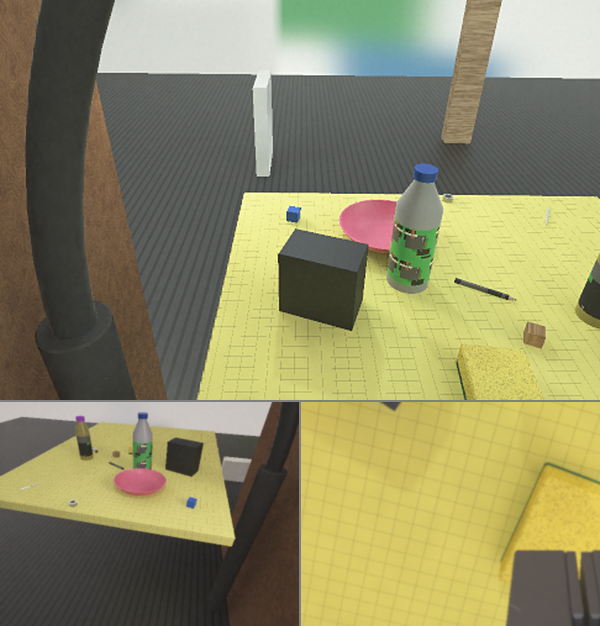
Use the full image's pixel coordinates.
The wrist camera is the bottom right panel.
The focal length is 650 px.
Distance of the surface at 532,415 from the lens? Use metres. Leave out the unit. 0.541
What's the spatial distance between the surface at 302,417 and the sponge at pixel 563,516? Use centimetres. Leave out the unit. 23.5
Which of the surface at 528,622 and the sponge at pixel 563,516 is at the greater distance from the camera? sponge at pixel 563,516
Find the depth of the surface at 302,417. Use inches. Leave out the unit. 22.3
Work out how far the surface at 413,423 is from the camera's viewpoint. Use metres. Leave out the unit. 0.557
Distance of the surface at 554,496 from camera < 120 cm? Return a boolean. true
